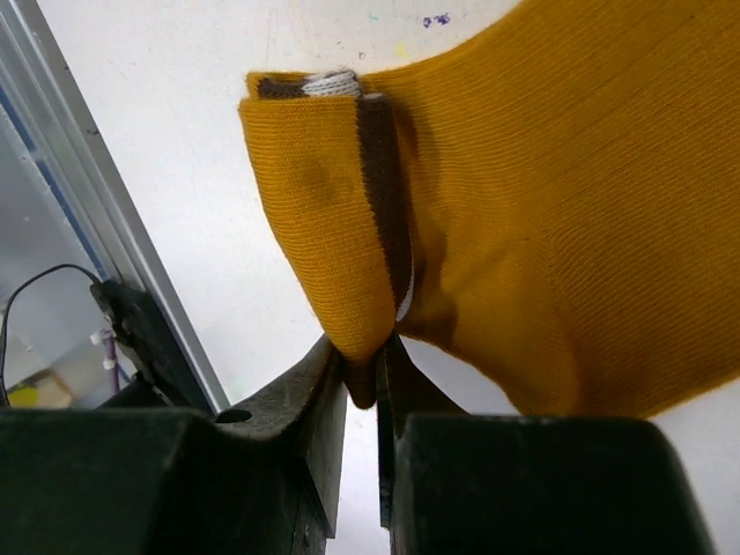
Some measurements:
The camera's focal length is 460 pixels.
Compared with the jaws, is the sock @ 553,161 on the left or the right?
Easy: right.
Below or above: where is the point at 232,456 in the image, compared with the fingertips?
In the image, the point at 232,456 is below the fingertips.
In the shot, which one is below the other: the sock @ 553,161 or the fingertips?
In the shot, the fingertips are below the sock @ 553,161.
